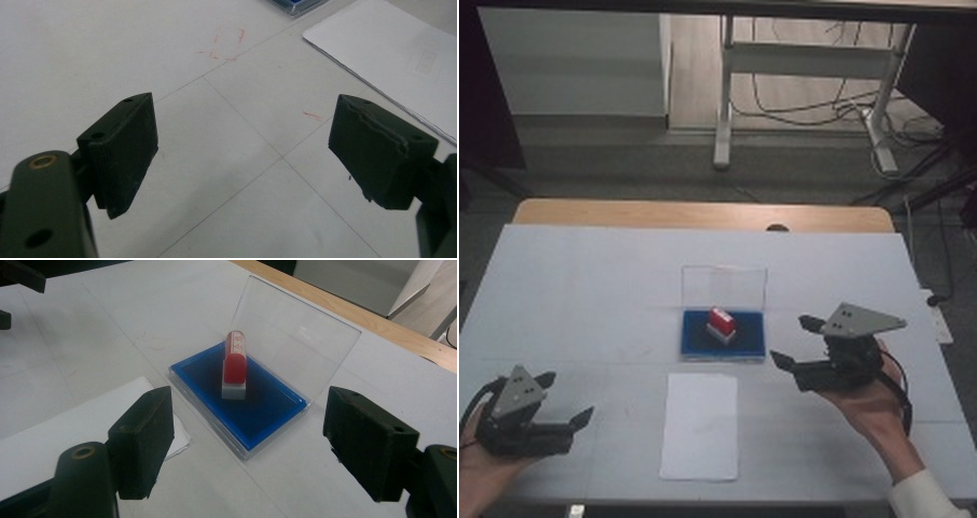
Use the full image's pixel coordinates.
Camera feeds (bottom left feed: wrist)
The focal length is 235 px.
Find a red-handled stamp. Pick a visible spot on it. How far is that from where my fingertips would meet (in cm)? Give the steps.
Where the fingertips would meet: at (246, 402), depth ≈ 11.2 cm
Red-handled stamp: at (235, 362), depth ≈ 20.7 cm
Forward = object depth - fingertip depth = 20.7 - 11.2 = 9.5 cm
Right of the fingertips ≈ -0.2 cm
Down from the fingertips ≈ -2.9 cm
Distance = √(forward² + right² + down²) = √(9.5² + (-0.2)² + (-2.9)²) = 9.9 cm
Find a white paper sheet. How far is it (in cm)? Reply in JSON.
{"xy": [81, 421], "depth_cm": 23.1}
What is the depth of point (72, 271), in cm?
46.2
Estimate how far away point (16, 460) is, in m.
0.203
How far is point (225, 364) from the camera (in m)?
0.211
